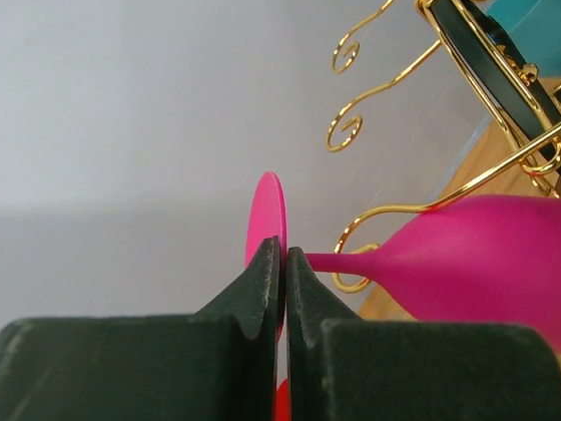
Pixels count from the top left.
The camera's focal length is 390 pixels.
For the spot at (478, 240) and the spot at (184, 358), whose distance to the camera is larger?
The spot at (478, 240) is the more distant one.

What's nearer the camera in this picture, the spot at (258, 42) or the spot at (466, 248)?
Pretty sure it's the spot at (466, 248).

What's the camera depth reading for the spot at (12, 188) (centimetres)?
Roughly 52.7 cm.

What's the straight distance from the spot at (305, 181) over to the spot at (466, 248) (centimetres)?
They're about 43.0 cm apart.

Where along the depth axis is the spot at (305, 181), counting from the camera (centimetres)?
Its depth is about 58.6 cm.

If I'm looking through this camera, how far away is the spot at (337, 107) (centimetres)?
Looks like 55.9 cm.

Estimate the real-world distance between the spot at (12, 188) and the spot at (184, 358). (in centimetres)
Looks like 60.9 cm.

